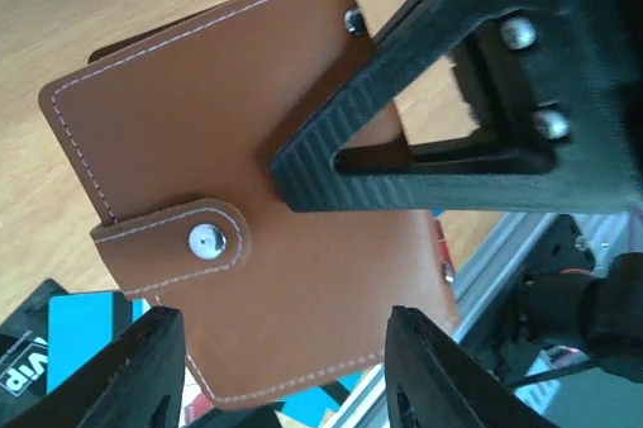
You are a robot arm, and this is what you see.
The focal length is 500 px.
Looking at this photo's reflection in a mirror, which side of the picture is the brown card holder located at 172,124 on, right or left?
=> right
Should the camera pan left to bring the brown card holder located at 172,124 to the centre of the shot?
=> yes
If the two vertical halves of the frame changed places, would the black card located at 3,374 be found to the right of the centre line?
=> yes
